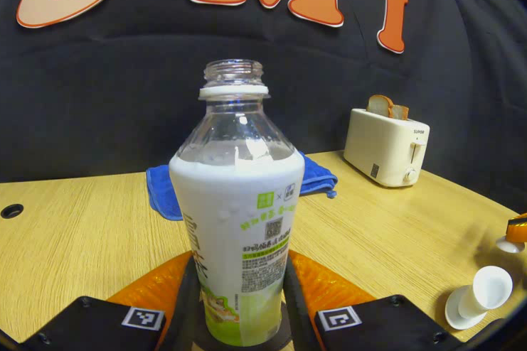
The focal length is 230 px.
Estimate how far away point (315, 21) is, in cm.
40.8
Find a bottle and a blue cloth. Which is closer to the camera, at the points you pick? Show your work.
Bottle: at (237, 163), depth: about 7.6 cm
Blue cloth: at (320, 181), depth: about 40.1 cm
Depths: 7.6 < 40.1
Answer: bottle
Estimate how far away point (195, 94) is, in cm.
41.3
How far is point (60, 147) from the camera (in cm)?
35.8
